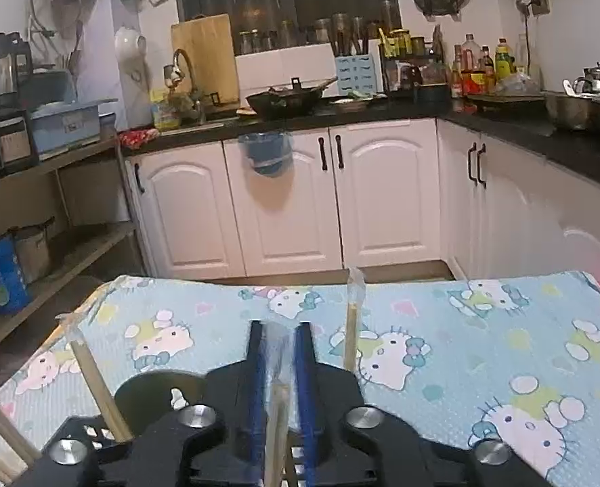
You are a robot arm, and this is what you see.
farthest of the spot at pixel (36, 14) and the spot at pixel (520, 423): spot at pixel (36, 14)
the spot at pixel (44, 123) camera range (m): 1.14
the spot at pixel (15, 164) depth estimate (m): 0.97
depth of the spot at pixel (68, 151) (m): 1.25
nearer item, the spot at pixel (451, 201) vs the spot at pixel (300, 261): spot at pixel (451, 201)
